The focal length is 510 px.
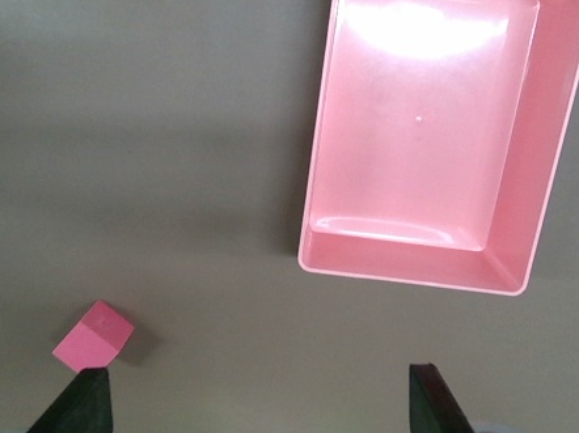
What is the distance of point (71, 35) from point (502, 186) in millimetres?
530

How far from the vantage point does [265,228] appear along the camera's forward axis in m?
0.63

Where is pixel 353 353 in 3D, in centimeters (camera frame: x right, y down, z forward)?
(8.4, 18.1, 68.1)

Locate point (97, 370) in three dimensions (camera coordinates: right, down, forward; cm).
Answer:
(-5.4, 4.4, 14.6)

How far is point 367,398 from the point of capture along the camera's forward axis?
0.70 metres

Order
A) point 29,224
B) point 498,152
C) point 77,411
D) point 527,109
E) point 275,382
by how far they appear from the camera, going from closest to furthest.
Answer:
point 77,411 → point 527,109 → point 498,152 → point 29,224 → point 275,382

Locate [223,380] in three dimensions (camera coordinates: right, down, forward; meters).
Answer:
(-0.090, 0.221, 0.701)

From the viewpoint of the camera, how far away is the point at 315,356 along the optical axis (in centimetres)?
68.4

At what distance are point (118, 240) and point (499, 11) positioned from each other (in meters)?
0.53

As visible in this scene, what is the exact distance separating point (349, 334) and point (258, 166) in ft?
0.82

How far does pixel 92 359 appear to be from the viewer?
0.62 metres

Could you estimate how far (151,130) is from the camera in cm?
59.9

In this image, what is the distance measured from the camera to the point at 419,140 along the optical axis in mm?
588

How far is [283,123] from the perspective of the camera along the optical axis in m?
0.59

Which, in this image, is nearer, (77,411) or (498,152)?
(77,411)

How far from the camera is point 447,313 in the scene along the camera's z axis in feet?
2.15

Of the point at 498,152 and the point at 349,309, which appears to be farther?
the point at 349,309

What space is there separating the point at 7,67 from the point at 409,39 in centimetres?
46.5

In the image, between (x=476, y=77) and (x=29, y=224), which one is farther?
(x=29, y=224)

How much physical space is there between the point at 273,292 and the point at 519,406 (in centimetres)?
37.1

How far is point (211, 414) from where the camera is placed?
71.9 centimetres

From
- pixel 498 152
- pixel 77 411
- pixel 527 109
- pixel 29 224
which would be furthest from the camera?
pixel 29 224

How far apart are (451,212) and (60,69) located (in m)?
0.49
